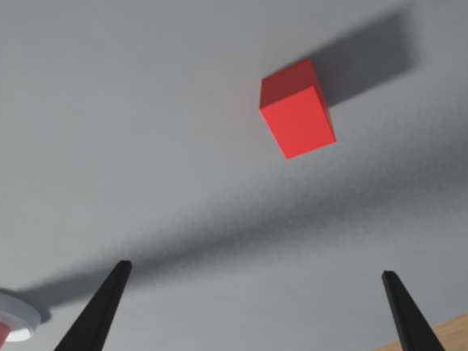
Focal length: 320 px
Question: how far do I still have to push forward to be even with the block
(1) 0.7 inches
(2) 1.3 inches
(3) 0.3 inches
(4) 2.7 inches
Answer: (4)

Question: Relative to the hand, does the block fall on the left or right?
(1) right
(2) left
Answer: (1)

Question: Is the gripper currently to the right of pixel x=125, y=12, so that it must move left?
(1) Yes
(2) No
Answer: (1)

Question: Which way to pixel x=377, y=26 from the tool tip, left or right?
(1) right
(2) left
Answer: (1)

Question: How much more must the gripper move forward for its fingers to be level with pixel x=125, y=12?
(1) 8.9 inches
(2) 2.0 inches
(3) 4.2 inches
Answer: (3)

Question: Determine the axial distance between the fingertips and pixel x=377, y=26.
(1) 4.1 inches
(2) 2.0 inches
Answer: (1)

